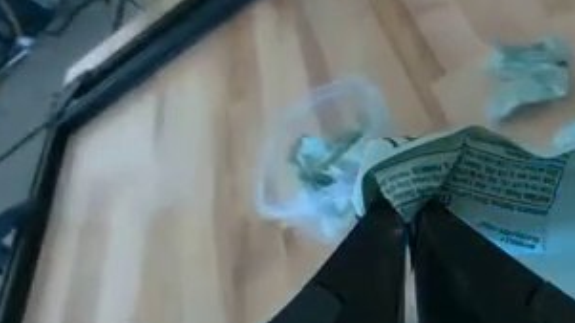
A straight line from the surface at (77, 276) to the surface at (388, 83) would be 0.32 m long.
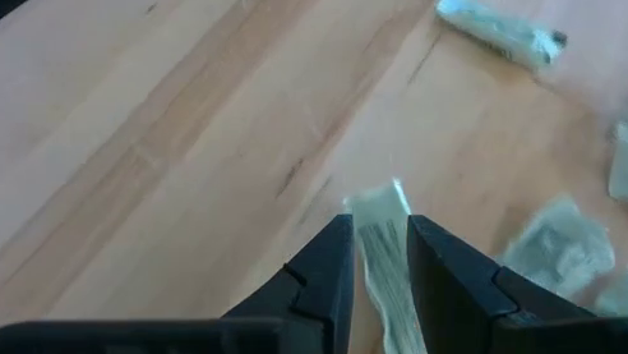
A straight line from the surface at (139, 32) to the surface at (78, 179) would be 0.07 m long.
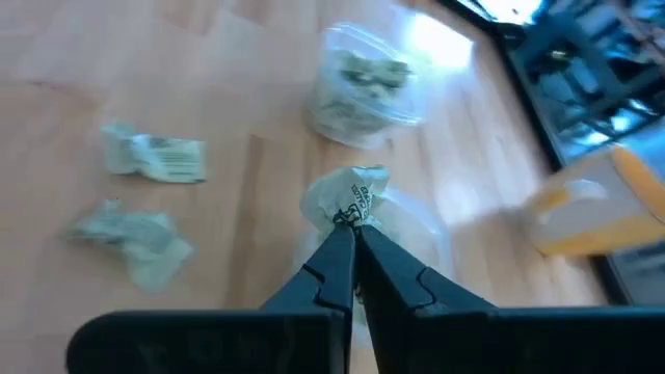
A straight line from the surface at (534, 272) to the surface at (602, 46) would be 3.57 m long.
